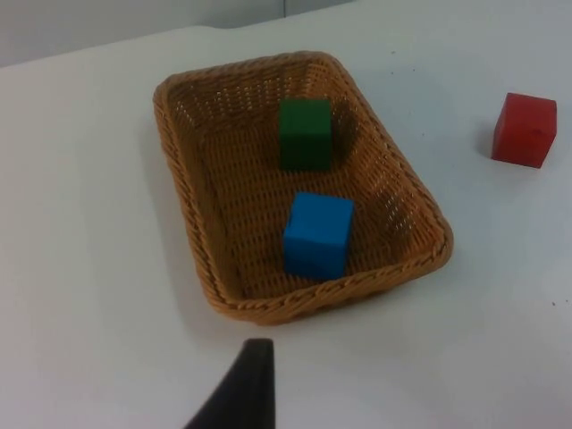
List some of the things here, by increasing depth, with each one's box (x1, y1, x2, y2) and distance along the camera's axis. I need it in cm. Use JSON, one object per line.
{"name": "blue cube", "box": [283, 192, 354, 280], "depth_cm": 42.6}
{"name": "green cube", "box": [279, 99, 332, 171], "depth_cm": 50.6}
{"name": "red cube", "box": [492, 93, 557, 168], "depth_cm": 52.7}
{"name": "brown wicker basket", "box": [154, 52, 453, 324], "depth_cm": 57.6}

